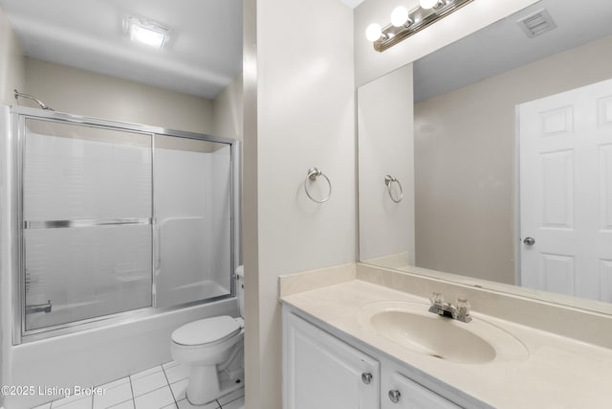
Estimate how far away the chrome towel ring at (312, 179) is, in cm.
131.9
